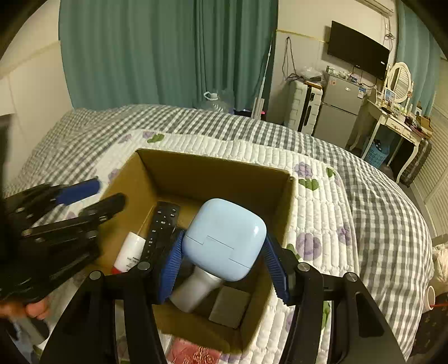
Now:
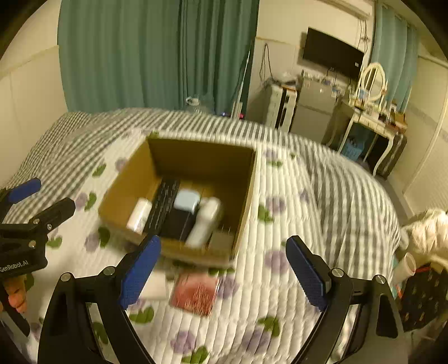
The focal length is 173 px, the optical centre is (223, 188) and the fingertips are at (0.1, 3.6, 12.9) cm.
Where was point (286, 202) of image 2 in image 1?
[322, 242]
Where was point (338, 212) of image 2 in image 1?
[383, 262]
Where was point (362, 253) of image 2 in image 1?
[398, 316]
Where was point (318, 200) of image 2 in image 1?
[360, 243]
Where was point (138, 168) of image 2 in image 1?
[128, 188]
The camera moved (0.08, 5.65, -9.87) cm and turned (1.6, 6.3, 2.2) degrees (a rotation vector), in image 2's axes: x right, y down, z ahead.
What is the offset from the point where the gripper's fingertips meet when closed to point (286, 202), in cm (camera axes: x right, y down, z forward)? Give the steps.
Match in image 1: (322, 242)
Lens distortion: too large to triangulate
Depth by eye ≈ 34.0 cm
Right of the camera ≈ 13.0 cm
Down from the camera ≈ 2.9 cm
Offset = (right, down, depth) - fingertips = (13.0, 2.9, 34.0) - (0.1, 3.6, 12.9) = (12.9, -0.7, 21.1) cm
Between the fingers? no
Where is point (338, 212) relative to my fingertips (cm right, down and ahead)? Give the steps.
Match in image 1: (383, 262)
Lens distortion: too large to triangulate
Depth by eye ≈ 26.8 cm
Right of the camera ≈ 21.5 cm
Down from the camera ≈ 4.5 cm
Offset = (right, down, depth) - fingertips = (21.5, 4.5, 26.8) - (0.1, 3.6, 12.9) = (21.4, 0.9, 13.9) cm
Between the fingers? no
